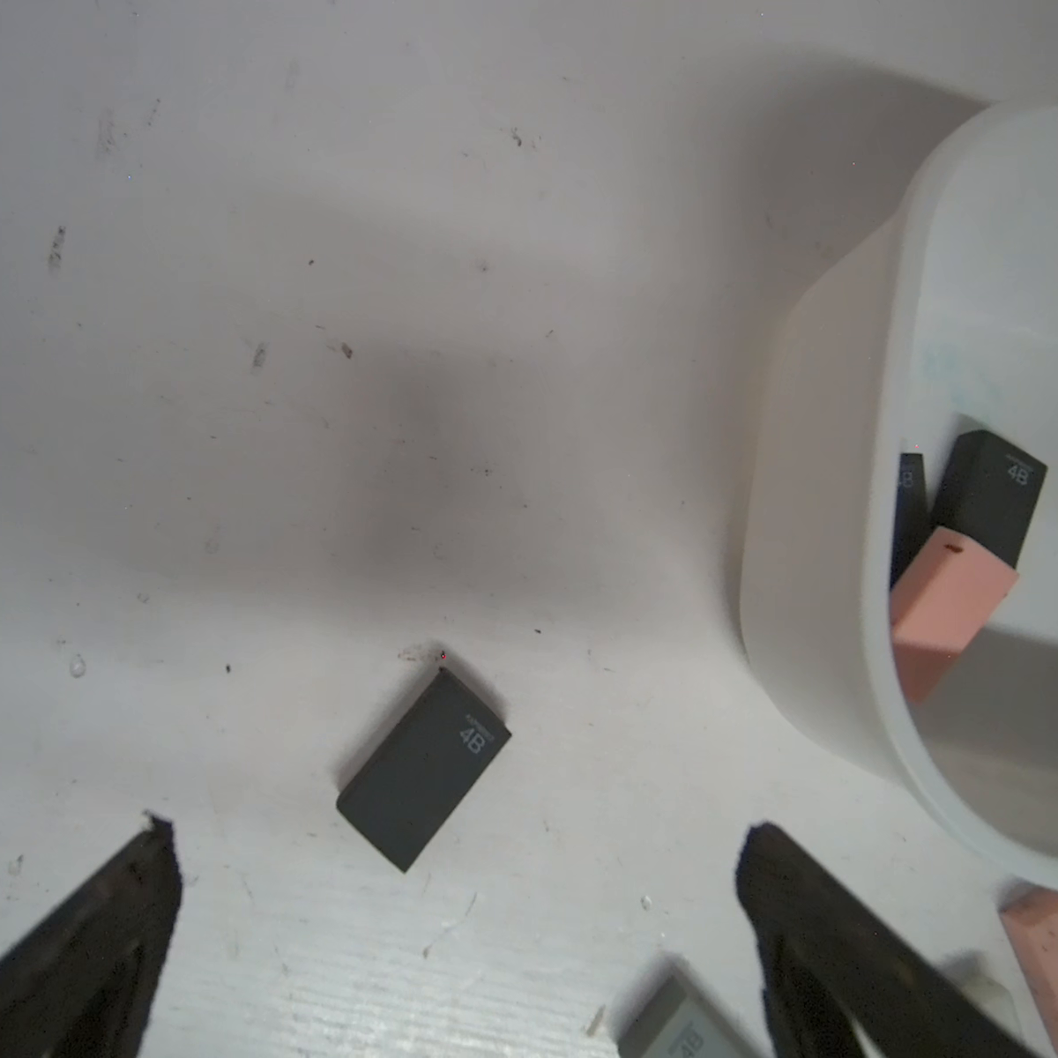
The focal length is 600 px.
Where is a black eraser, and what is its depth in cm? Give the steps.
Position in the image: (423, 771)
Edge pixels: (387, 732), (466, 793)
Size in the image = √((466 - 387)² + (793 - 732)²) = 100 px
Real size ≈ 2.7 cm
Depth = focal length × real size / size in the image = 600 × 2.7 / 100 = 16.2 cm
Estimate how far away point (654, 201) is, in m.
0.194
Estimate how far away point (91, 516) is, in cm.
16.4
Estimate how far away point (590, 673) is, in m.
0.176
